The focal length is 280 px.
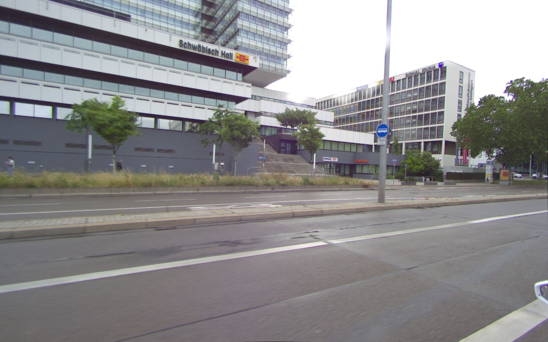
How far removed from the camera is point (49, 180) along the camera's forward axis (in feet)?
51.4

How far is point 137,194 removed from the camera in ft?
51.3

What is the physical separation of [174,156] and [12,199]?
27108 millimetres

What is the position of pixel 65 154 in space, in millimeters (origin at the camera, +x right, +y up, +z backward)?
(-24558, 2044, -32707)

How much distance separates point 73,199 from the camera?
1319cm

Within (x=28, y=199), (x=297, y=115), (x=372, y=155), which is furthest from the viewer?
(x=297, y=115)

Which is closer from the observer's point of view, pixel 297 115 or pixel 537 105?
pixel 537 105

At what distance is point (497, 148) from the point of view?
5146cm

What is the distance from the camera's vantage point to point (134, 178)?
1789 cm

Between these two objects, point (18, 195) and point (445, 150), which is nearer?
point (18, 195)

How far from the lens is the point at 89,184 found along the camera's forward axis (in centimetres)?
1632

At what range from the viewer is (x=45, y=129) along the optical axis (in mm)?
31763

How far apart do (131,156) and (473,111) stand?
5325cm

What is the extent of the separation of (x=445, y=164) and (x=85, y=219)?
64.9 m

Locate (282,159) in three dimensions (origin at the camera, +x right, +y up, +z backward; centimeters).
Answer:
(112, 246, -5236)

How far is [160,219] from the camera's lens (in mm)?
7144

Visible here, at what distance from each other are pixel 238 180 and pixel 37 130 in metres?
26.3

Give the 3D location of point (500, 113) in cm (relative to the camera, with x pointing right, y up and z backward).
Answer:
(3513, 906, -4393)

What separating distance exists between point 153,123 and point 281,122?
32677mm

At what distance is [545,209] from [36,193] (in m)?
24.0

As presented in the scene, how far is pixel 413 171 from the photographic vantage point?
56.1 metres

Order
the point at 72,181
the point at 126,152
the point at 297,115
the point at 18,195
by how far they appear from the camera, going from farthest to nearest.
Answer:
1. the point at 297,115
2. the point at 126,152
3. the point at 72,181
4. the point at 18,195
